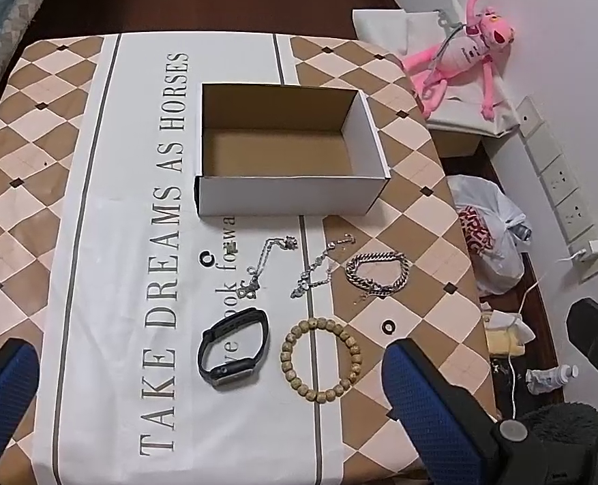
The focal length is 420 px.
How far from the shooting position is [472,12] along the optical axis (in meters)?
0.88

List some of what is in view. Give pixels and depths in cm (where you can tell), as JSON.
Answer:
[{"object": "wooden bead bracelet", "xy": [322, 358]}, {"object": "pendant", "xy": [251, 287], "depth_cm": 38.5}, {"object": "white plastic bag", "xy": [497, 231], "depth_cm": 82.1}, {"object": "small table", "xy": [13, 234], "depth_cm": 34.8}, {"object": "heavy link bracelet", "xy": [376, 273]}, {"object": "pink plush toy", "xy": [467, 50], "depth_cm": 90.6}]

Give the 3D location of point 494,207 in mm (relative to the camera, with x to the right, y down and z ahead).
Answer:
(452, -72, 881)

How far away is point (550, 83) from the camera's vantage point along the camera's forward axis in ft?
2.57

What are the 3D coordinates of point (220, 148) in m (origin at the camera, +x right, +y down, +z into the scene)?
(-0.085, -0.104, 0.446)

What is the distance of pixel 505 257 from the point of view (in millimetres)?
849

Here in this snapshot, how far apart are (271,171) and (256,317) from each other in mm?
164

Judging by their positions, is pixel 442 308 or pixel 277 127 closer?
pixel 442 308

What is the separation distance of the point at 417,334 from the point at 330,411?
0.12m

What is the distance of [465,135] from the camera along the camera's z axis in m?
0.97

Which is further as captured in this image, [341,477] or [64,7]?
[64,7]

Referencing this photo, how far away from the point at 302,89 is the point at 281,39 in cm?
18.9

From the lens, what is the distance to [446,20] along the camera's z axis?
101.5 cm

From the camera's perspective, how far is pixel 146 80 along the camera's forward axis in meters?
0.47

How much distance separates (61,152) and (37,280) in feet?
0.51

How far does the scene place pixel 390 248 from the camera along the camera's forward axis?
0.44m

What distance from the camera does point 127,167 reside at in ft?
1.35
